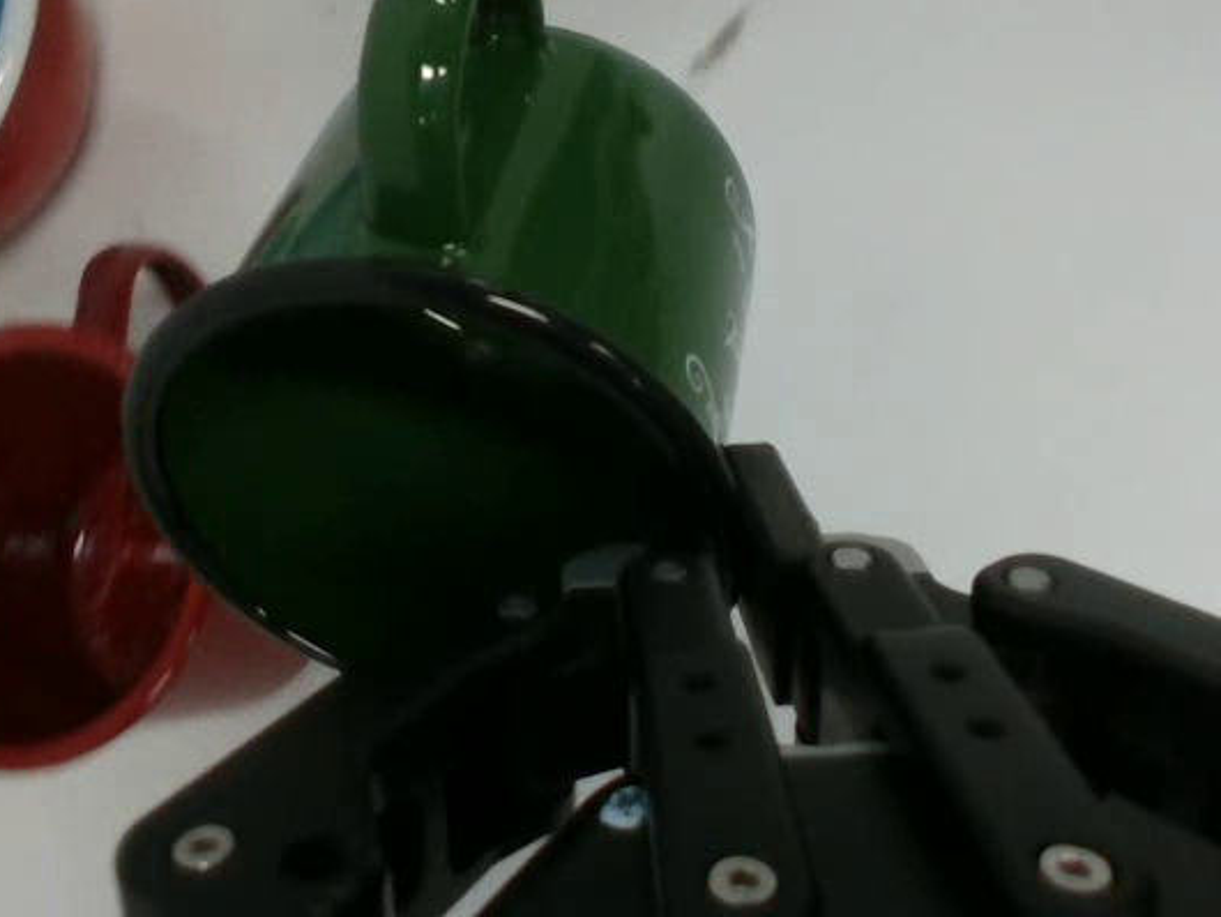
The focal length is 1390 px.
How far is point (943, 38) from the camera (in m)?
0.359
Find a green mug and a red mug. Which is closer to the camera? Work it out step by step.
Green mug: pixel (487, 270), depth ≈ 16.2 cm
Red mug: pixel (1, 574), depth ≈ 37.3 cm
Compare the depths: 16.2 < 37.3
Answer: green mug
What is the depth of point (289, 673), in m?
0.369
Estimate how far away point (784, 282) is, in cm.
36.1
